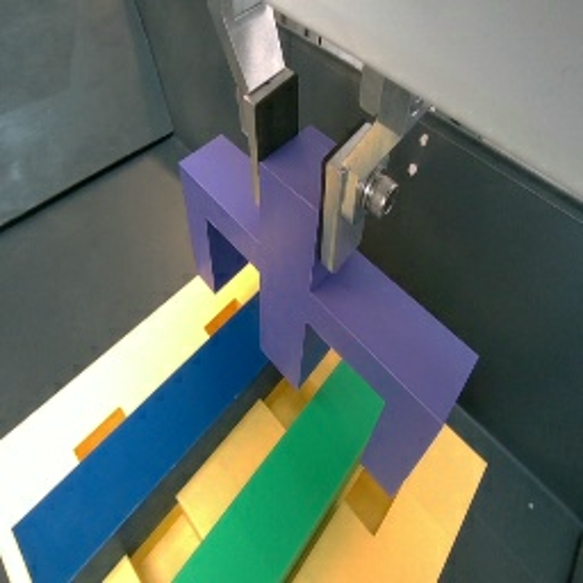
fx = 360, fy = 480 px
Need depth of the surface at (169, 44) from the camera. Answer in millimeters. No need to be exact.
444 mm
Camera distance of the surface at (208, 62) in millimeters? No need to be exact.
404 mm
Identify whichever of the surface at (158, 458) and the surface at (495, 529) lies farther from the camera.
the surface at (495, 529)
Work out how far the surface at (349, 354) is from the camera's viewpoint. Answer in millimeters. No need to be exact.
152 mm
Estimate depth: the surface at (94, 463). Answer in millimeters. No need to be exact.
191 mm
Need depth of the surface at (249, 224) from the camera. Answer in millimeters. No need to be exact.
173 mm
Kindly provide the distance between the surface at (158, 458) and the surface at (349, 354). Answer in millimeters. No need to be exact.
117 mm
